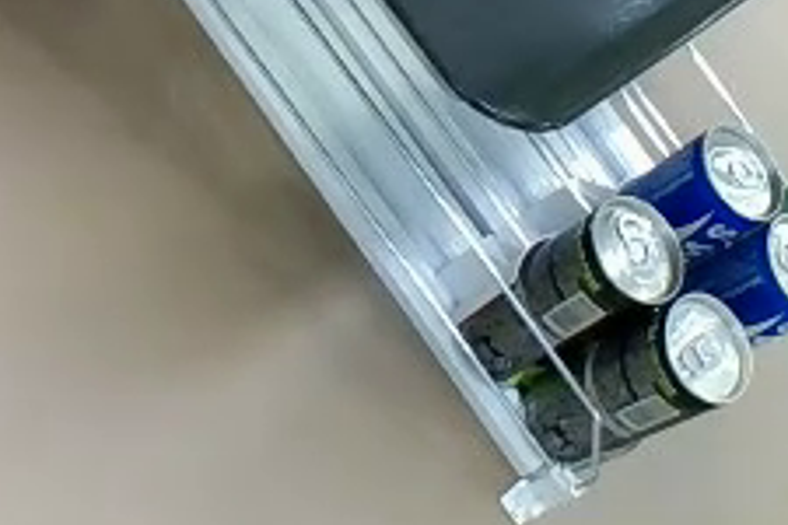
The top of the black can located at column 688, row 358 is 0.13 m above the table.
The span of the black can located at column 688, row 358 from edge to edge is 0.05 m.
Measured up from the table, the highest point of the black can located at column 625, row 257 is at 0.13 m.
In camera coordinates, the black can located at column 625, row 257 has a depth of 0.54 m.
